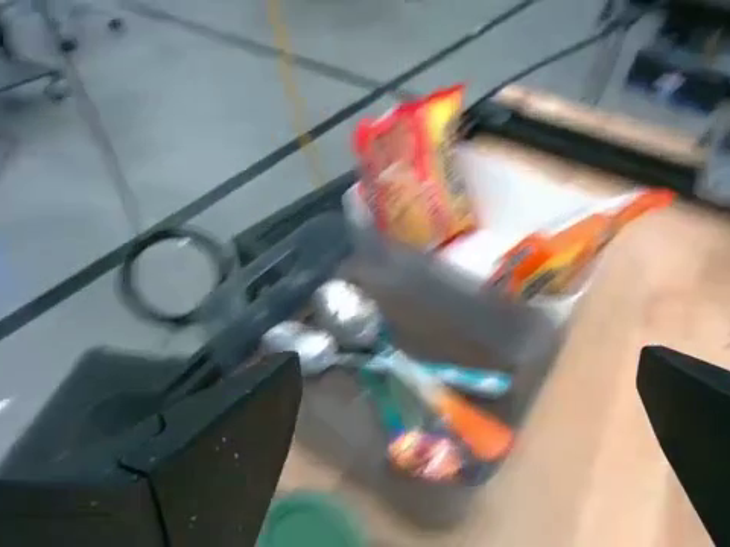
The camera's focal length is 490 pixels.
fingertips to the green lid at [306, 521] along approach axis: 12.2 centimeters
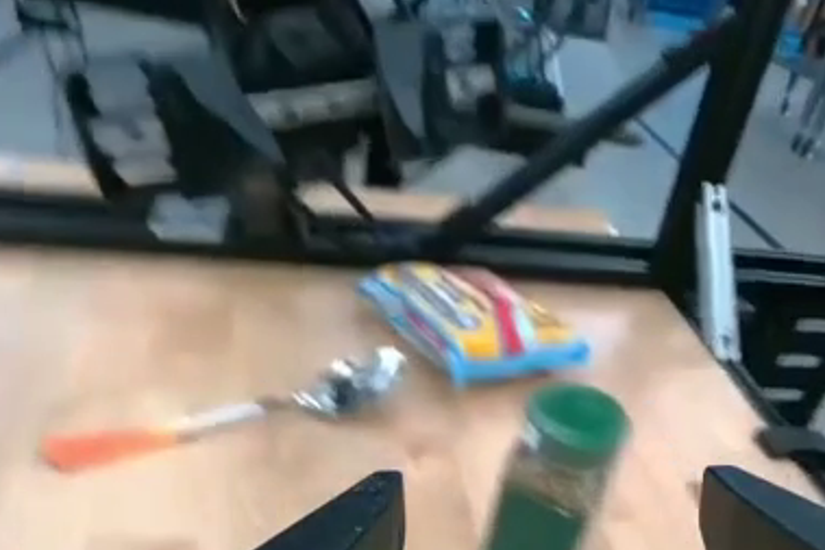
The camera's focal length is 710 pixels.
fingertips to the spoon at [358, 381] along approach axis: 30.3 centimeters
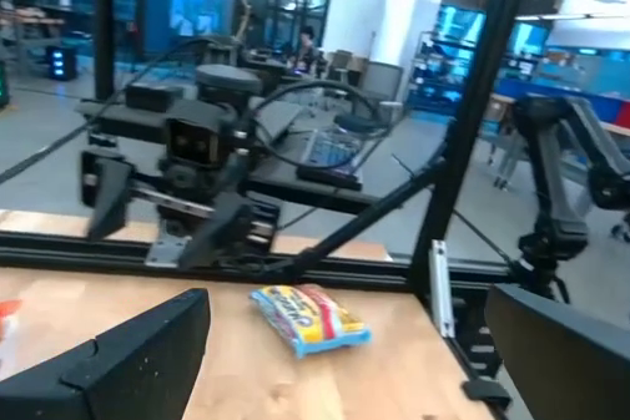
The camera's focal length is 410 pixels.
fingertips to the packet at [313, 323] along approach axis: 34.1 centimeters
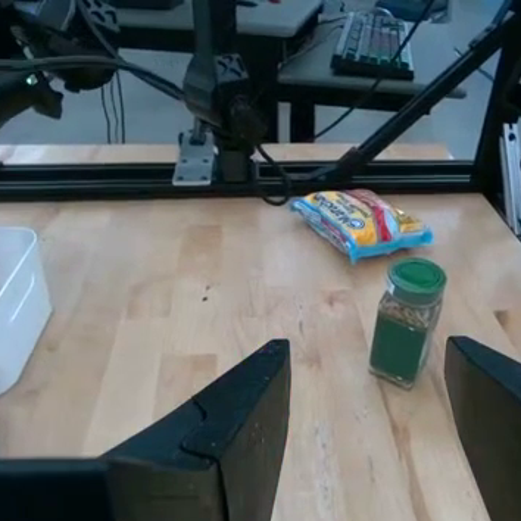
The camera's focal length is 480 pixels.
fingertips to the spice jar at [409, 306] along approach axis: 23.1 centimeters
